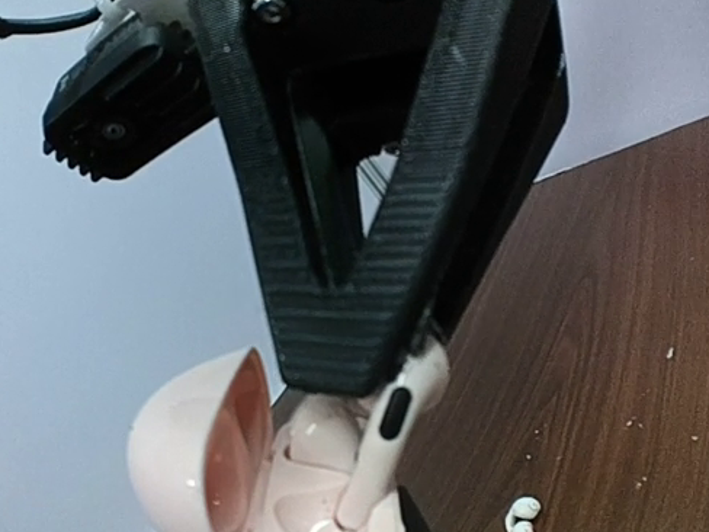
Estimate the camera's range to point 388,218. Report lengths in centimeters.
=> 6.4 cm.
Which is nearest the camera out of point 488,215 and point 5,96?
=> Point 488,215.
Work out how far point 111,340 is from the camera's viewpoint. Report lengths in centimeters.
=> 57.3 cm.
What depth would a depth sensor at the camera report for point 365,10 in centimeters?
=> 7.2 cm.
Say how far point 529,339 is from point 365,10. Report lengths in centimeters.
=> 39.6 cm.
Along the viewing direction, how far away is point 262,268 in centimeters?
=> 7.1 cm.
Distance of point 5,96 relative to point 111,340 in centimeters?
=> 38.2 cm.
